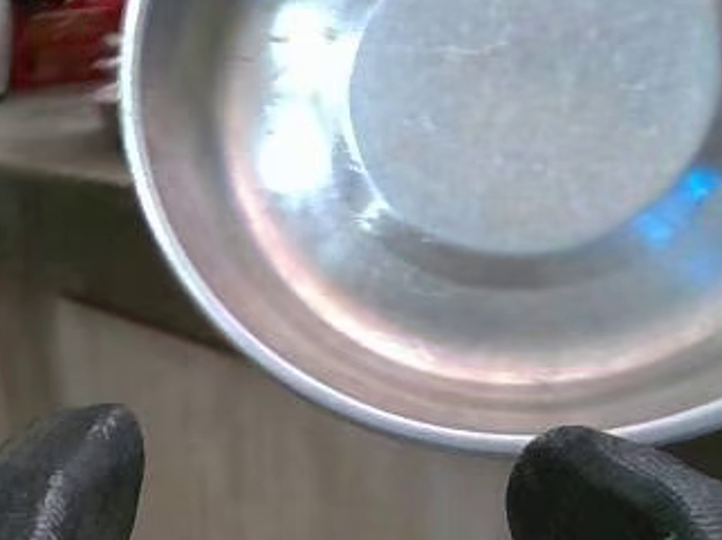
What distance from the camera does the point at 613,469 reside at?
0.278ft

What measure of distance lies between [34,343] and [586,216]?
478 millimetres

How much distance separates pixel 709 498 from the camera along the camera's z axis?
77mm

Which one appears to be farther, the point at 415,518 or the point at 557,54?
the point at 415,518

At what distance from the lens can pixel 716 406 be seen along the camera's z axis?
0.545 feet

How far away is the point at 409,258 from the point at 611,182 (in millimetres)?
47

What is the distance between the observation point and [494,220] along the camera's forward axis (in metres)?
0.215

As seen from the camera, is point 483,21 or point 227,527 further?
point 227,527

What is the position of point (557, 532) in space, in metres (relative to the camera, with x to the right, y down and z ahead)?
(0.020, 0.027, 0.094)

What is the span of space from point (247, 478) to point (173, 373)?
0.076m

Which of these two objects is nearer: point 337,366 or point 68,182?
point 337,366

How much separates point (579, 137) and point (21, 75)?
860mm

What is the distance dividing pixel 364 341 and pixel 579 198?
0.187 ft

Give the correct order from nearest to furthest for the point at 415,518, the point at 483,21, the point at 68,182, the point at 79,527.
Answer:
the point at 79,527 → the point at 483,21 → the point at 415,518 → the point at 68,182

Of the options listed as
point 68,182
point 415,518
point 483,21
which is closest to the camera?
point 483,21

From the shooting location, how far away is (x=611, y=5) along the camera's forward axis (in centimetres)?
21.7

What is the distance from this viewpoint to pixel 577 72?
0.712 feet

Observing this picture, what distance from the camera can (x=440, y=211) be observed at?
21.8 centimetres

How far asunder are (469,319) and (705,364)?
0.049 meters

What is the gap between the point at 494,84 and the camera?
22.1cm

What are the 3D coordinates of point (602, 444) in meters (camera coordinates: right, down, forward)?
(0.023, 0.017, 0.091)

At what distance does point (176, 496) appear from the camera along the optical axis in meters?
0.578

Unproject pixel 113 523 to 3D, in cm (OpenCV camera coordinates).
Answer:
(-2.4, 2.4, 8.4)
